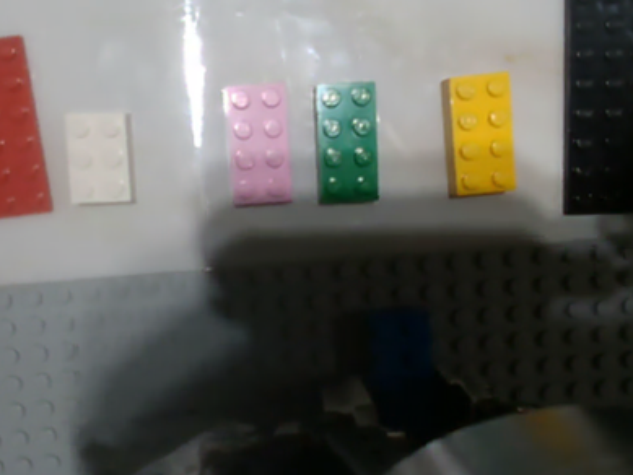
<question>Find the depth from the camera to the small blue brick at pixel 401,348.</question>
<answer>about 8.2 in</answer>
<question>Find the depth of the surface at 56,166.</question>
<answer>about 7.7 in</answer>
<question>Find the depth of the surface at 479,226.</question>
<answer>about 8.3 in</answer>
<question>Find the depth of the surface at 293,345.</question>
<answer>about 8.2 in</answer>
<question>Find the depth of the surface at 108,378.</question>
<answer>about 8.0 in</answer>
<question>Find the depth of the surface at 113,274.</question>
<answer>about 7.9 in</answer>
